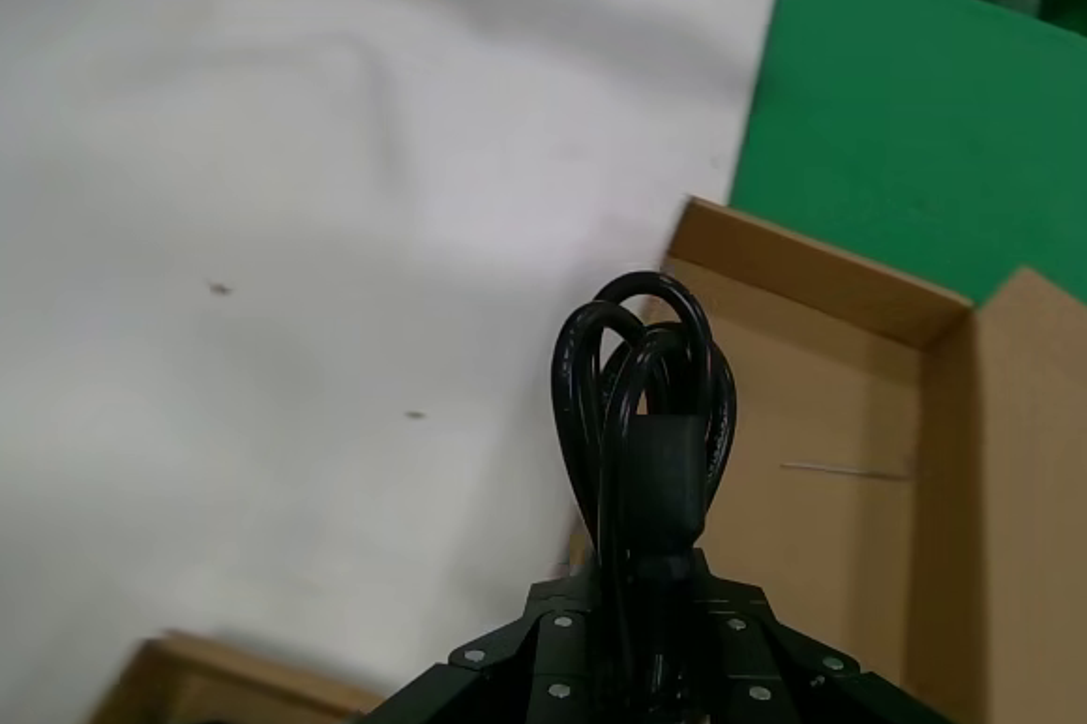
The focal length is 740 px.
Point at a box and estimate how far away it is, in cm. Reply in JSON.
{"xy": [180, 679], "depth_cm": 29.1}
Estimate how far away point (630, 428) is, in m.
0.142
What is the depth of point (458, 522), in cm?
34.8
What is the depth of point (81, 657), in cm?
29.3
